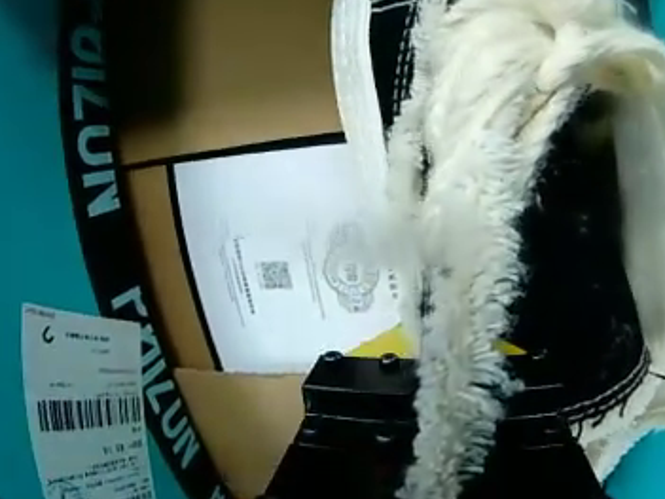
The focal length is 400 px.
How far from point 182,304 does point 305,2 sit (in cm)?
16.2

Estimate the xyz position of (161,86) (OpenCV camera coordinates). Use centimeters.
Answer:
(-8.8, -7.3, 17.4)

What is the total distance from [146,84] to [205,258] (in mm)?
91

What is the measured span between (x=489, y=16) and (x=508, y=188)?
1.60 inches

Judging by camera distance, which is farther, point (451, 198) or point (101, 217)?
point (101, 217)

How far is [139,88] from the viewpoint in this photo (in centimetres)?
17.7

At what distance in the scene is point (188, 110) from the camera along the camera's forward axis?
175 mm

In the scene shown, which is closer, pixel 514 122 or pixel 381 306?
pixel 514 122

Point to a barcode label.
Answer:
[86,414]

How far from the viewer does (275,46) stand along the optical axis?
156mm

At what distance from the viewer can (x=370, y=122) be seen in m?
0.10

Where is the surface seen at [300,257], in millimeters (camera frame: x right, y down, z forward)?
(-15, 4, 184)

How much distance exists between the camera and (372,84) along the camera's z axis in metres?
0.10

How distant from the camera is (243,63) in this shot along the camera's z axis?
162 mm

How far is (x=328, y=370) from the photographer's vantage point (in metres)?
0.09

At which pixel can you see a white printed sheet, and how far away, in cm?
(285, 255), 18.6 cm

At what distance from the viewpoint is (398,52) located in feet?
0.31

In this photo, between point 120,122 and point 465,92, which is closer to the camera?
point 465,92
